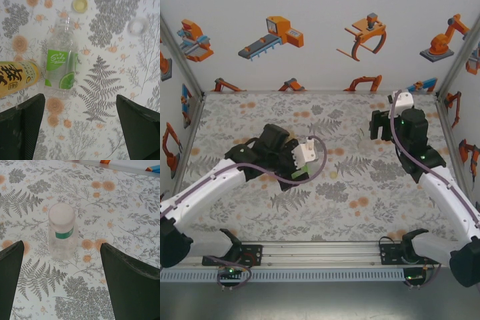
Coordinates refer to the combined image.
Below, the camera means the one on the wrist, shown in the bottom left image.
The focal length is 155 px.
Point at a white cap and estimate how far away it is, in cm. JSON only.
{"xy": [62, 214], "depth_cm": 22.9}
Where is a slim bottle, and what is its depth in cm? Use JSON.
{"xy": [63, 237], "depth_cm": 26.1}
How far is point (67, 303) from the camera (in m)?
0.362
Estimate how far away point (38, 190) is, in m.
0.489
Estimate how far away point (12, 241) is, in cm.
42.2
